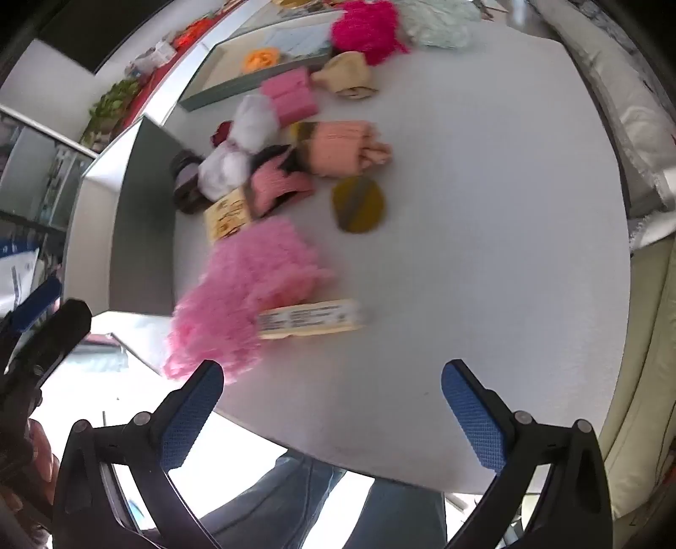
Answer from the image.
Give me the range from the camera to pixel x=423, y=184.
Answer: 0.258 m.
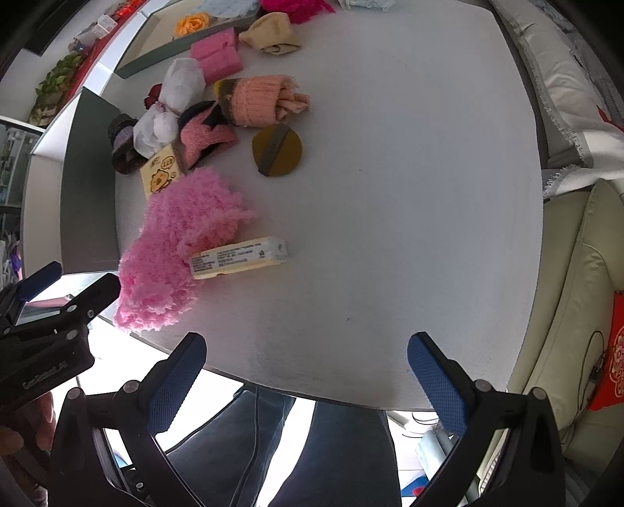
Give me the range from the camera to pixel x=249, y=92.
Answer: 0.170 m.
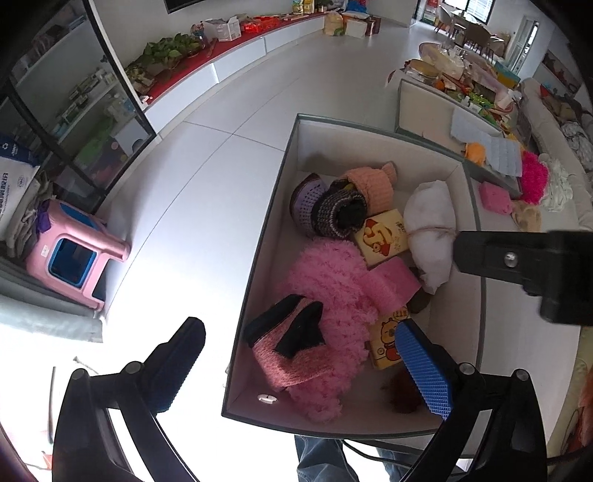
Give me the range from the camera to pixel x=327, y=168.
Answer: 0.277 m.
